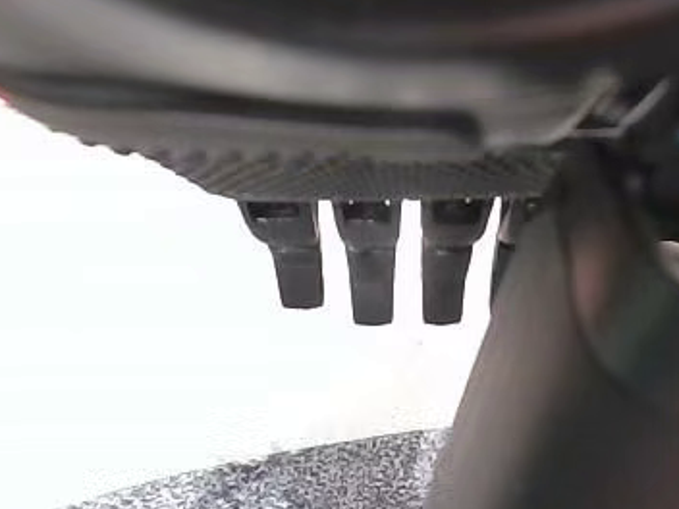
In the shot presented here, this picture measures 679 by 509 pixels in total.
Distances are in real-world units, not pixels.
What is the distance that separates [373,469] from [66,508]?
0.230 metres

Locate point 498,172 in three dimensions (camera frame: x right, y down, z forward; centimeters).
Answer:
(2.1, -1.1, 7.8)

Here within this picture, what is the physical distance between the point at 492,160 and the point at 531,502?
0.139 ft

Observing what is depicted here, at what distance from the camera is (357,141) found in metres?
0.063

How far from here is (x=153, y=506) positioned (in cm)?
44.6

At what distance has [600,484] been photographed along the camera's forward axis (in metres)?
0.049

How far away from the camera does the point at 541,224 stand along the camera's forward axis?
0.062 meters

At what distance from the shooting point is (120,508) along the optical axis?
447 millimetres

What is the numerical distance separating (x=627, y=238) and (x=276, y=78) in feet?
0.113

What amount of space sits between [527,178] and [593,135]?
0.77 inches

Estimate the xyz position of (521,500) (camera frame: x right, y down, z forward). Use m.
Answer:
(0.018, 0.025, 0.054)

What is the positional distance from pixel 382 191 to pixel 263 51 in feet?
0.117

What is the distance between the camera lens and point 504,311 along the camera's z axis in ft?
0.216

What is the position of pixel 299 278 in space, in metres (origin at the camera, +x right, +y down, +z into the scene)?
(-0.011, 0.007, 0.175)

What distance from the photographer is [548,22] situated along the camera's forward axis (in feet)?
0.166

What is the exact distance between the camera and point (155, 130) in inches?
2.59

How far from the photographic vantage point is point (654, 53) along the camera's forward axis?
51 millimetres

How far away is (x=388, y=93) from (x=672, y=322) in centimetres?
3.2
